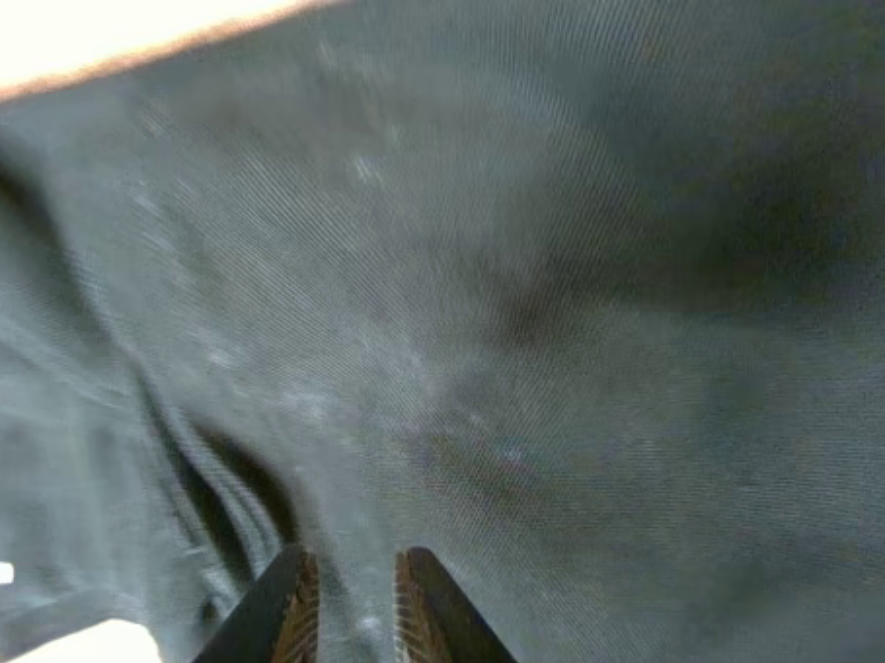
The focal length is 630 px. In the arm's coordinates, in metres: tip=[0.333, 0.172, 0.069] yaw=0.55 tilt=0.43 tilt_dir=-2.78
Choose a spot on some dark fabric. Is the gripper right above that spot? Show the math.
Dark fabric: at (482, 279)
Where the gripper would land: (475, 397)
Gap right in the picture ≈ -0.001 m
Gap up in the picture ≈ 0.029 m
Picture right, in the arm's axes = (cos(yaw), sin(yaw)) = (cos(0.55), sin(0.55)) = (0.853, 0.523)
Picture up, in the arm's axes = (-sin(yaw), cos(yaw)) = (-0.523, 0.853)
Move = gap right × picture right + gap up × picture up = -0.001 × (0.853, 0.523) + 0.029 × (-0.523, 0.853) = (-0.016, 0.024) m
New position = tip + move = (0.333, 0.172) + (-0.016, 0.024) = (0.317, 0.196) m
Length of the move = √((-0.016)² + 0.024²) = 0.029 m
Lined up (within 0.02 m)? 0.029 ≥ 0.02, so no
